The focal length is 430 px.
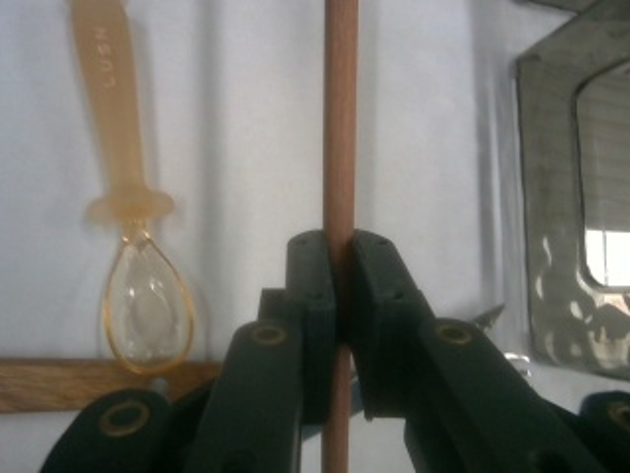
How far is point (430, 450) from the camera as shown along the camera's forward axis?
0.064 m

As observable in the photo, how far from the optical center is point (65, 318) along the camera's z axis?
0.449 feet

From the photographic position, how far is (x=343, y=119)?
0.284 feet

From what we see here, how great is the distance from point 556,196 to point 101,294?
18.4 cm

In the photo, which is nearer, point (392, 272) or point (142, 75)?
point (392, 272)

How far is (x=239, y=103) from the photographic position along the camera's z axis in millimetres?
165

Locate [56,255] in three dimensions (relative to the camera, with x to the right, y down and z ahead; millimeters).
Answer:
(-86, 6, 138)

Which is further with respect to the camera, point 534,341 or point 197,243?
point 534,341

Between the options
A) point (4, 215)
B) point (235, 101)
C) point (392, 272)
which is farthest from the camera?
point (235, 101)

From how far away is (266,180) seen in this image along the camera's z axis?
0.165 meters

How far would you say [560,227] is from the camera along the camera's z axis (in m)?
0.182

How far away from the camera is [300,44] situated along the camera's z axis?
0.580ft

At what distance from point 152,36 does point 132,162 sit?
0.173ft

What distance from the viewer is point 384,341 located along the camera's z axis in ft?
0.235

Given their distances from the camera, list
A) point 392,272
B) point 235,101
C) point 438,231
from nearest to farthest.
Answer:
point 392,272
point 235,101
point 438,231

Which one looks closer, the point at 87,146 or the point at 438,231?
the point at 87,146

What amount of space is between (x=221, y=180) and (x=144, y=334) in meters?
0.061

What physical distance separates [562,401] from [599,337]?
0.176ft

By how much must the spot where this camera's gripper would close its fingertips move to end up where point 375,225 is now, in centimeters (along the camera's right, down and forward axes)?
(2.0, -1.1, 6.6)

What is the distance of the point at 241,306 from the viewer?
0.514ft

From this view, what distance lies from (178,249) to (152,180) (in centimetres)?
2.6

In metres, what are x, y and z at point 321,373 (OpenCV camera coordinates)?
(0.001, 0.023, 0.071)

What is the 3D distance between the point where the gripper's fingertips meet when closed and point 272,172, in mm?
66

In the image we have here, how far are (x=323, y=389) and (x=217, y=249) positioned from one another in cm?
9.4

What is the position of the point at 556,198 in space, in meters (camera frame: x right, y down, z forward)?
(0.102, -0.016, 0.185)

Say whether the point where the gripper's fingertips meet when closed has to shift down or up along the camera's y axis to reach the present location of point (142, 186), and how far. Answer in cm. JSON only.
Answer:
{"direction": "up", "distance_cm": 2.3}

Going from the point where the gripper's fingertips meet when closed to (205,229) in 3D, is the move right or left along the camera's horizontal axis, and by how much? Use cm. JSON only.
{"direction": "left", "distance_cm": 4.5}
